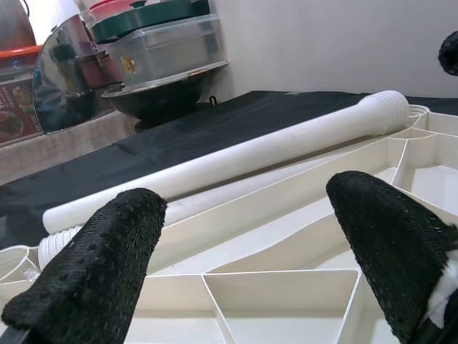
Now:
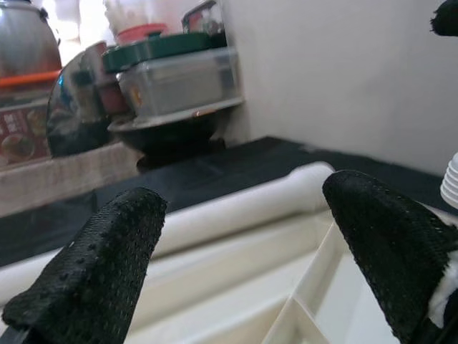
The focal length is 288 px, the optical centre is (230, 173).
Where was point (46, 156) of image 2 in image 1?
[35, 132]
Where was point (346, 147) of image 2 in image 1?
[325, 89]
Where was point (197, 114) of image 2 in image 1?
[192, 74]
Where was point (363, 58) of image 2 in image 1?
[336, 12]
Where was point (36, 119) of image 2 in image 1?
[22, 95]
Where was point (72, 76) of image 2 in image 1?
[52, 51]
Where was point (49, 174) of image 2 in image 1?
[42, 149]
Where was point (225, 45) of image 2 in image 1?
[208, 12]
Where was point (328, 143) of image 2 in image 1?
[309, 88]
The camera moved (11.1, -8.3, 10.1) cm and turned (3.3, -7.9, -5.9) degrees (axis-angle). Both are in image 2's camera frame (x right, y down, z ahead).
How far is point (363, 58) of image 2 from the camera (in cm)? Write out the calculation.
Match in image 1: (336, 12)
Lens distortion: small
With the camera's turn undone = (336, 12) rotated by (-3.3, 7.9, 5.9) degrees = (396, 37)
Shift in x = 396 - 363 = 33 px
Pixels from centre = 396 - 230 = 166 px
Depth = (focal length * move right - pixels from centre * move ahead) / shift = (288 * 11.1 - 166 * 10.1) / 33 = (3196.8 - 1676.6) / 33 = 1520.2 / 33 = 46.1 cm
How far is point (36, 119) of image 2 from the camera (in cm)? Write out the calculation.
Match in image 1: (22, 95)
Lens distortion: small
With the camera's turn undone = (22, 95) rotated by (-3.3, 7.9, 5.9) degrees = (87, 101)
Shift in x = 87 - 36 = 51 px
Pixels from centre = 87 - 230 = -143 px
Depth = (focal length * move right - pixels from centre * move ahead) / shift = (288 * 11.1 - (-143) * 10.1) / 51 = (3196.8 - (-1444.3)) / 51 = 4641.1 / 51 = 91.0 cm
